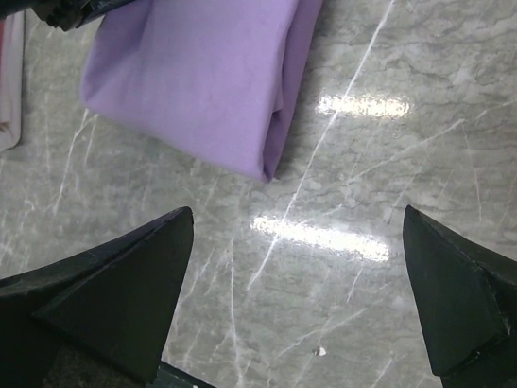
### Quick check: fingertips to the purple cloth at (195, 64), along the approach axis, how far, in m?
About 0.193 meters along the axis.

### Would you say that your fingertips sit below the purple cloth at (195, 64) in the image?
Yes.

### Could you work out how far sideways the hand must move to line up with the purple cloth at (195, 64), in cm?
Best guess: 9.4 centimeters left.

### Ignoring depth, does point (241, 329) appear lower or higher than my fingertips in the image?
In the image, point (241, 329) appears lower than the fingertips.

